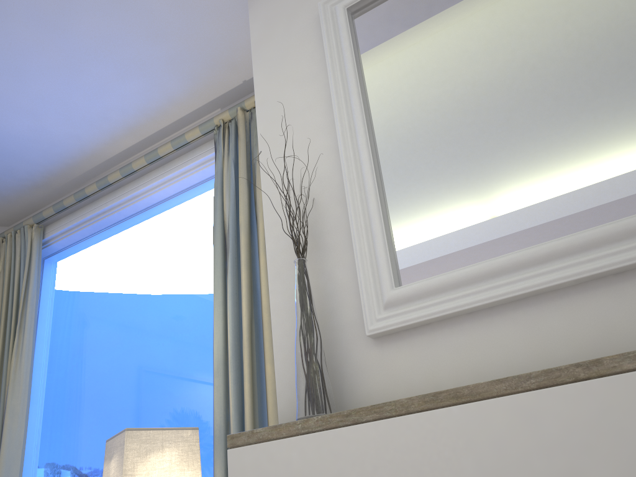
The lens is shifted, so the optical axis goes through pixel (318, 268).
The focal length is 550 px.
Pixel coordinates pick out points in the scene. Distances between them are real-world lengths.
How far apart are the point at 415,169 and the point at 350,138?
7.5 inches

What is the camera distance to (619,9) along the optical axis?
105 centimetres

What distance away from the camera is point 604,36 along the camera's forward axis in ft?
3.45

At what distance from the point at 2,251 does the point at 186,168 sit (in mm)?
1139

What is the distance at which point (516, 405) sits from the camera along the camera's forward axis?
2.79ft

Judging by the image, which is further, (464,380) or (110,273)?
(110,273)

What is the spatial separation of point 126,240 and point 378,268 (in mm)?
1634

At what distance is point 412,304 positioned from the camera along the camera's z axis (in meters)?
1.08

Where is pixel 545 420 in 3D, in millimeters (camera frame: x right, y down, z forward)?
(340, 229, 823)

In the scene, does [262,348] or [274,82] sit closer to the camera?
[274,82]

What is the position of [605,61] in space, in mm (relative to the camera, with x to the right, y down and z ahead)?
(540, -388, 1034)

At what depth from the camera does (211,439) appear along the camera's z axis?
186 cm

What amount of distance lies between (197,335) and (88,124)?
98 cm

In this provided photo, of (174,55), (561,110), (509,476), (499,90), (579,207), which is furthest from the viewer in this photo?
(174,55)

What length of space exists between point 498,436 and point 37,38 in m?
1.86

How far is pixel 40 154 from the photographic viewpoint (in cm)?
237

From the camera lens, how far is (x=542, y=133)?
106 centimetres

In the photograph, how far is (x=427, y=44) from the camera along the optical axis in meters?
1.27

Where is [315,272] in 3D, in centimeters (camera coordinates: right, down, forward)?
(0, 1, 125)

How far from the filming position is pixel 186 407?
6.43ft

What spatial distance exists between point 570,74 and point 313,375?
0.77m

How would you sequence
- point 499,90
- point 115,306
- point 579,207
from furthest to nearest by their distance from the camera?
point 115,306
point 499,90
point 579,207

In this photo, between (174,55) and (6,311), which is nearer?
(174,55)
